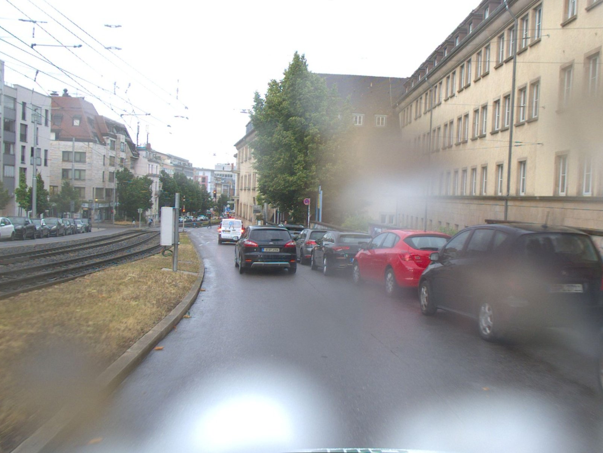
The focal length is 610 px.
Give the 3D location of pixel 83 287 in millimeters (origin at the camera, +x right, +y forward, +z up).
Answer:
(-4240, 12042, -1119)

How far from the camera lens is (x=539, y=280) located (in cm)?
799

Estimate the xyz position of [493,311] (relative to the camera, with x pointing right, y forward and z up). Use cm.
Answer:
(261, 817, -110)

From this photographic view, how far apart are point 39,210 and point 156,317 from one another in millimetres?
71749

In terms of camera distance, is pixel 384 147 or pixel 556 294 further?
pixel 384 147

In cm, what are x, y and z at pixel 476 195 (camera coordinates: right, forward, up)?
(1162, 3998, 195)

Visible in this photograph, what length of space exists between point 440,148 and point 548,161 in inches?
903

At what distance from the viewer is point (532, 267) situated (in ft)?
25.9

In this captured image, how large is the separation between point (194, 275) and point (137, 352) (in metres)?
9.70

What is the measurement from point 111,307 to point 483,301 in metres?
5.62

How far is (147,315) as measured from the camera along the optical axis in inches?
360

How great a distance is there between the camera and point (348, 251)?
18.4 meters

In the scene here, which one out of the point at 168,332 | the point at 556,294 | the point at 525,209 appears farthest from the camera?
the point at 525,209

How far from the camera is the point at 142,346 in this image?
7.18 metres

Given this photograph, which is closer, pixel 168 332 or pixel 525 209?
pixel 168 332

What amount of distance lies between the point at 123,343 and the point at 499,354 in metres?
4.50

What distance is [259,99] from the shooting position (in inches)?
2113

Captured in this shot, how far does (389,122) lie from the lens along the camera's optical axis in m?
73.9

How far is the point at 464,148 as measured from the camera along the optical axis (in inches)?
1740

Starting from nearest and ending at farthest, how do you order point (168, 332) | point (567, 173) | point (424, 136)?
point (168, 332) < point (567, 173) < point (424, 136)

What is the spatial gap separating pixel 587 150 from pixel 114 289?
69.4 ft

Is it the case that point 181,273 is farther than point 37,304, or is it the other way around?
point 181,273

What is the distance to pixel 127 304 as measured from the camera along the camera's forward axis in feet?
32.7
